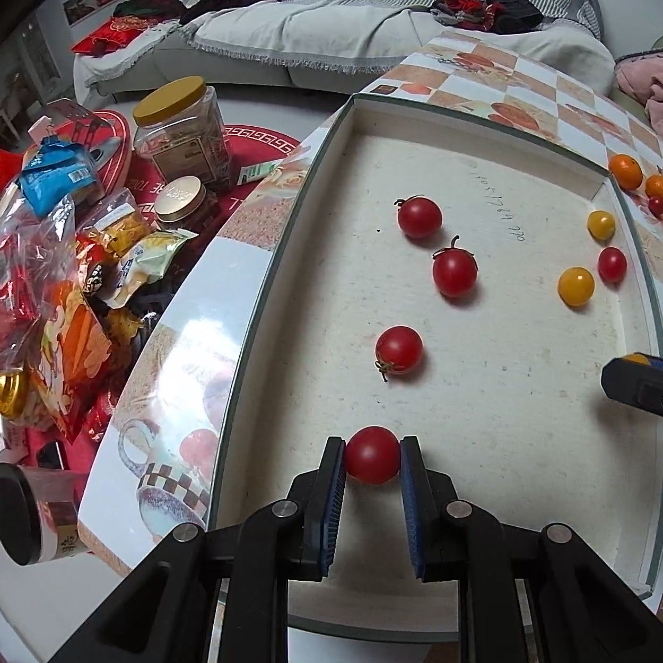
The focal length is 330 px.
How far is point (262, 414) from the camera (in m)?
0.14
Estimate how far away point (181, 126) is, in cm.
27.9
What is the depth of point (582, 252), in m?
0.18
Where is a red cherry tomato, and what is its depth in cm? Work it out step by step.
Pixel: (453, 271)
Edges: (439, 250), (468, 290)
Size in the image = sqrt((468 - 439)**2 + (290 - 250)**2) = 49 px
Actual size ~ 2.3 cm
Distance from the camera = focal length * actual size / size in the image = 330 * 2.3 / 49 = 15.5 cm
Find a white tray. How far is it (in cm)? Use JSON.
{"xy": [506, 408], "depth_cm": 14.5}
